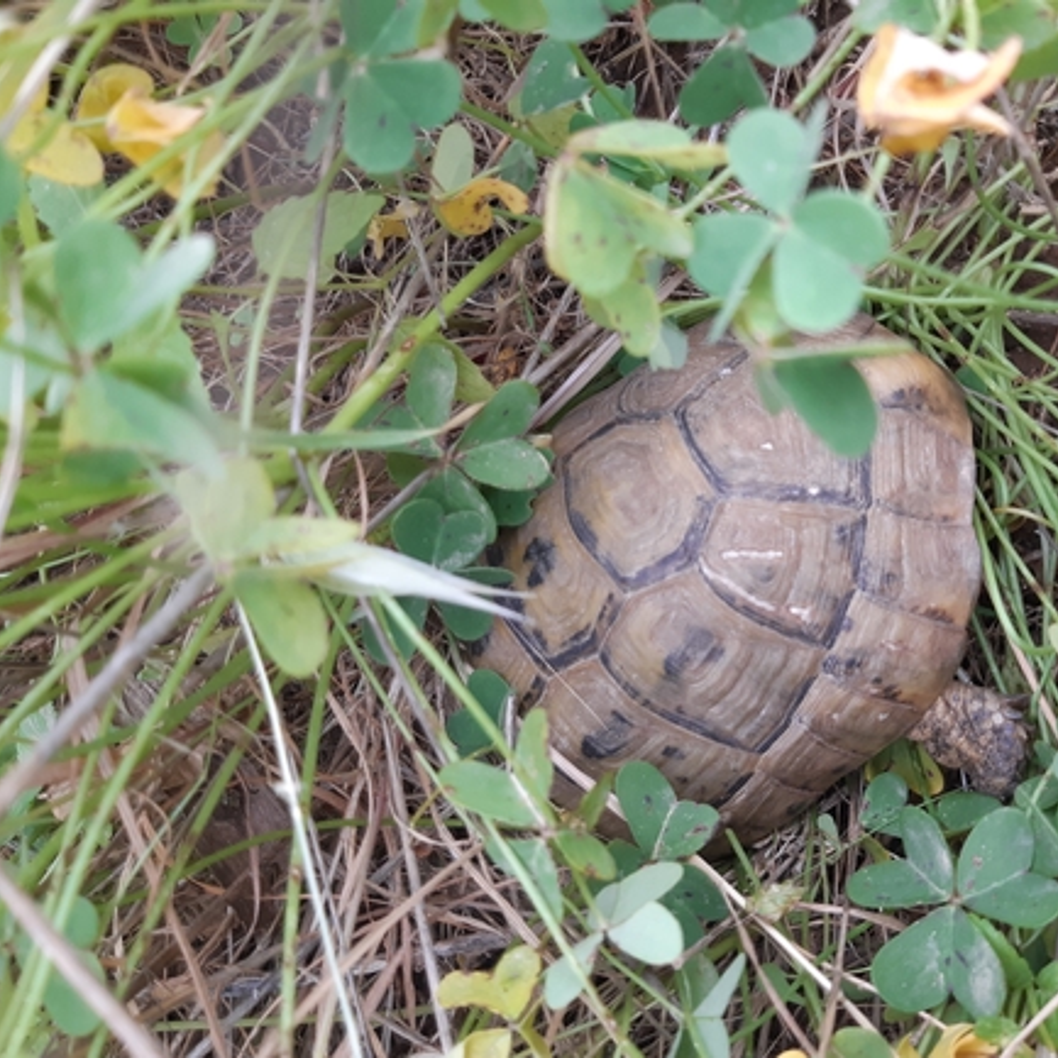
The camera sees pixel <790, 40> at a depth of 15.7 in.
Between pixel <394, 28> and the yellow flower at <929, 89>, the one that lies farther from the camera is pixel <394, 28>.
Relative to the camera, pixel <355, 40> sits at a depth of 14.8 in.
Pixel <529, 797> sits 15.8 in from the camera.
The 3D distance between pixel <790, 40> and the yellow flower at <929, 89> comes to 3.7 in.
